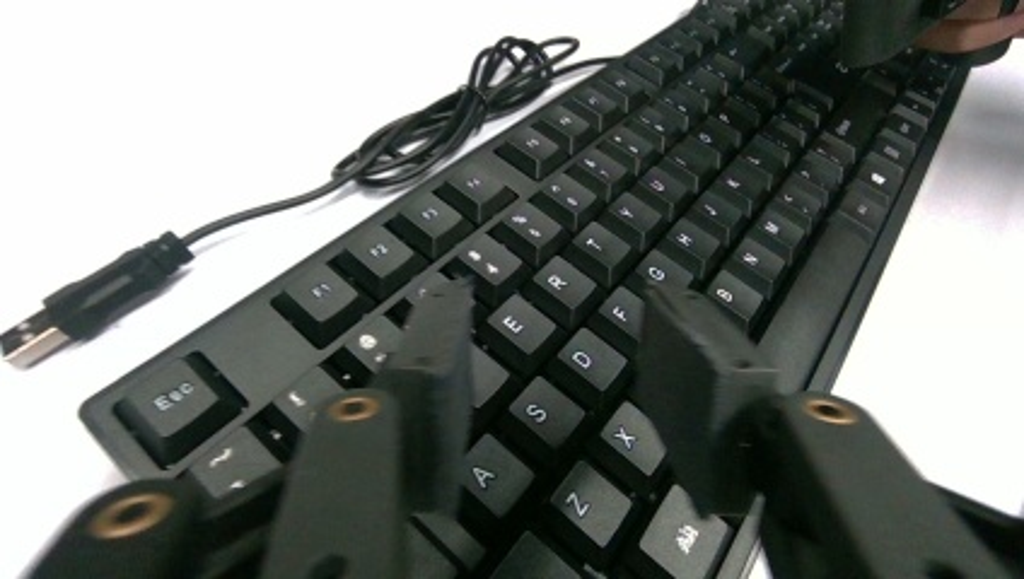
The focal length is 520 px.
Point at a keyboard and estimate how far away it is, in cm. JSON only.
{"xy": [716, 172], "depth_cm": 18.6}
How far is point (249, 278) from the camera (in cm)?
15.1
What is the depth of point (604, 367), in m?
0.127
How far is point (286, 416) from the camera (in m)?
0.109
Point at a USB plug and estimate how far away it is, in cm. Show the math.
Location: (90, 302)
Edge pixels: (83, 280), (107, 324)
Span in the image = √((107 − 83)² + (324 − 280)²) = 50 px
Real span ≈ 1.3 cm
Depth = focal length × real span ÷ span in the image = 520 × 1.3 ÷ 50 = 13.5 cm
